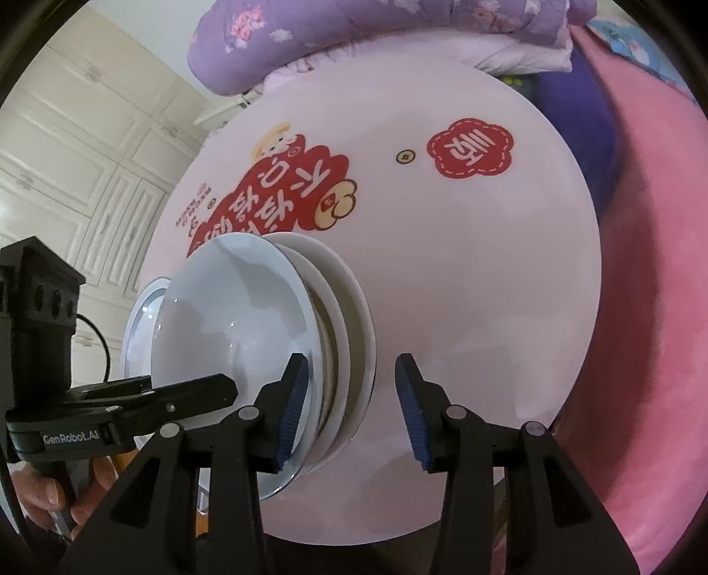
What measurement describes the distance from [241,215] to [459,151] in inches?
8.93

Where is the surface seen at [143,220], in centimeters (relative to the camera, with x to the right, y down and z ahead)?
(-137.3, -47.3, 140.8)

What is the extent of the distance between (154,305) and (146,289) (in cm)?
2.1

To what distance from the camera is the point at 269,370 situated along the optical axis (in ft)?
0.521

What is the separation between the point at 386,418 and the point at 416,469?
39 mm

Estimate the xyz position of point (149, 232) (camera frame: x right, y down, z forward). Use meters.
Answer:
(-1.357, -0.396, 1.470)

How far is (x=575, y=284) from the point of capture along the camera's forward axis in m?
0.123

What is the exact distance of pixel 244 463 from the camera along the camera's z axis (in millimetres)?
56

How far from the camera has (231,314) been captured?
0.164m

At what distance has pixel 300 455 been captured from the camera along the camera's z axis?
0.090 metres

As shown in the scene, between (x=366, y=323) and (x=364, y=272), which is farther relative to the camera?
(x=364, y=272)

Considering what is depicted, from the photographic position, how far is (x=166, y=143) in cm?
135.4

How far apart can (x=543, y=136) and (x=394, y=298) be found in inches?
7.25

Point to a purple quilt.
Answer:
[350,18]

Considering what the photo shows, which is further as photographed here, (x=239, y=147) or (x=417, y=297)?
(x=239, y=147)

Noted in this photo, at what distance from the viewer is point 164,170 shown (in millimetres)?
1418

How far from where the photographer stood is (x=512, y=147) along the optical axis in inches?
6.43

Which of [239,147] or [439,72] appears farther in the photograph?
[239,147]
